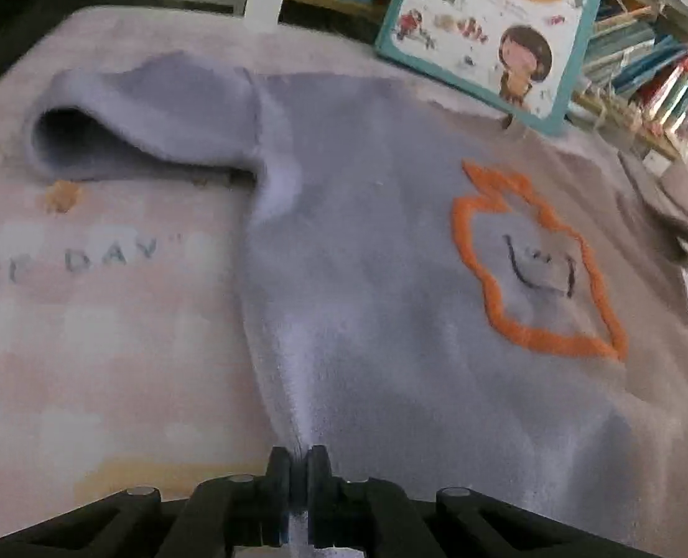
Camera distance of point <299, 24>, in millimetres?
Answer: 498 millimetres
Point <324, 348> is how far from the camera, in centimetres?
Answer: 19.0 centimetres
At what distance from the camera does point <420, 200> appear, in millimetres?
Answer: 295 millimetres
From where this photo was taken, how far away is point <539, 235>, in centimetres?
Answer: 32.3 centimetres
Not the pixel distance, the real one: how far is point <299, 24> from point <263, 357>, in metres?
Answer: 0.463 metres
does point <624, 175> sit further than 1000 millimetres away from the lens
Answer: no
